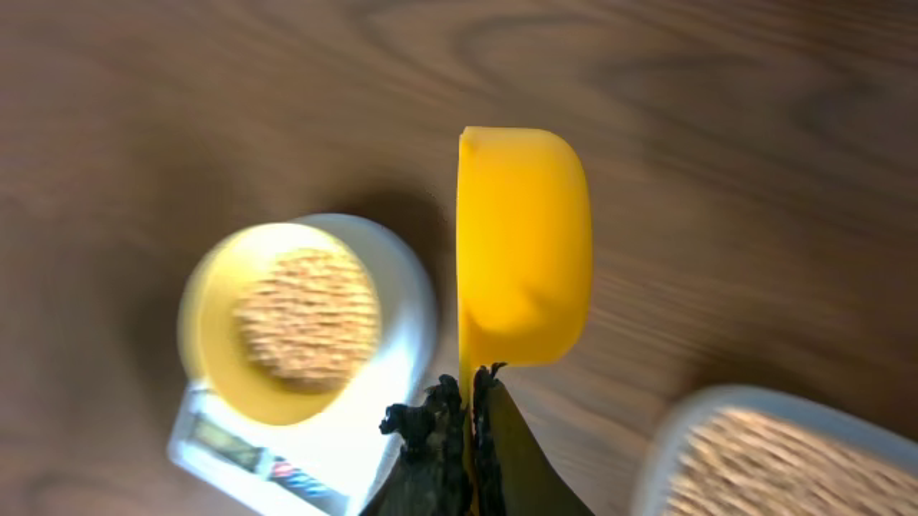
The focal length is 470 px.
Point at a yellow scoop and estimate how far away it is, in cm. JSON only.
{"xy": [524, 231], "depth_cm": 10.2}
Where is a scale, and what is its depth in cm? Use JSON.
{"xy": [307, 467], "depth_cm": 32.4}
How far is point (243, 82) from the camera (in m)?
0.388
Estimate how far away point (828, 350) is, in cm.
29.2
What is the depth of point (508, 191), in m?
0.104
